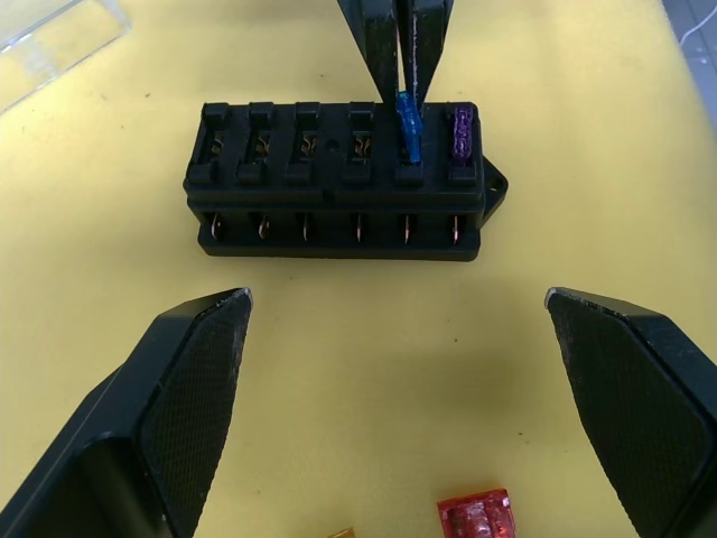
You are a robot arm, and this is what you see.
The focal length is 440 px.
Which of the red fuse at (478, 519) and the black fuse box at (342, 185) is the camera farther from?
The black fuse box
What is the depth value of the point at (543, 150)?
15.6 cm
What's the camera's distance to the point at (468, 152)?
12.4 cm
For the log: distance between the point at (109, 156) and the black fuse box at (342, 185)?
10.4 cm
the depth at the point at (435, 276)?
14.0 cm
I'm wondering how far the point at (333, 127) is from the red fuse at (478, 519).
11.3 cm
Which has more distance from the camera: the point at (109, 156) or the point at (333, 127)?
The point at (109, 156)
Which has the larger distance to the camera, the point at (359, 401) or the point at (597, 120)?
The point at (597, 120)
